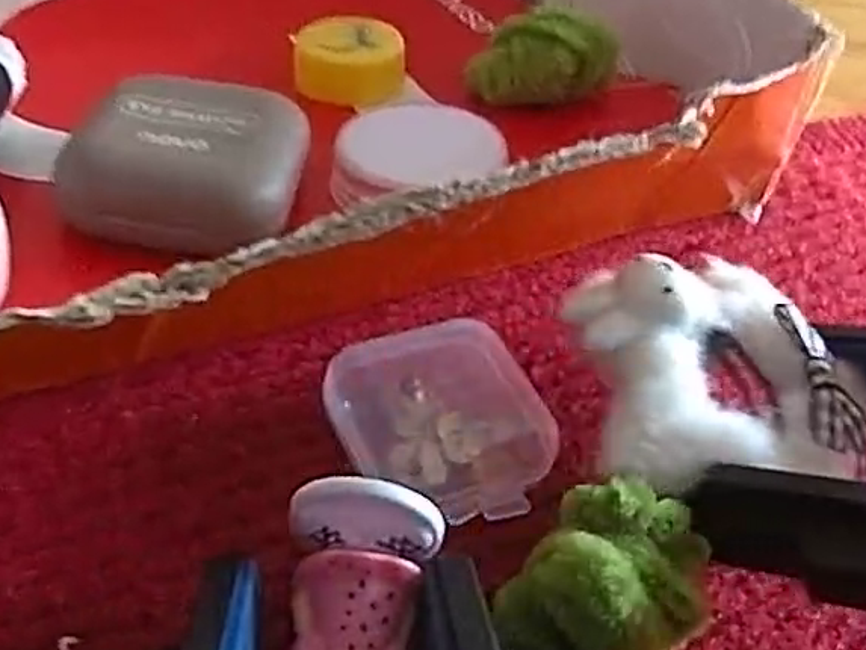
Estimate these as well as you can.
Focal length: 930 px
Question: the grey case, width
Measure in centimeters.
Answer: Approximately 4.8 centimeters.

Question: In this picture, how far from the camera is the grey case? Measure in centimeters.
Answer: 17.8 centimeters or so.

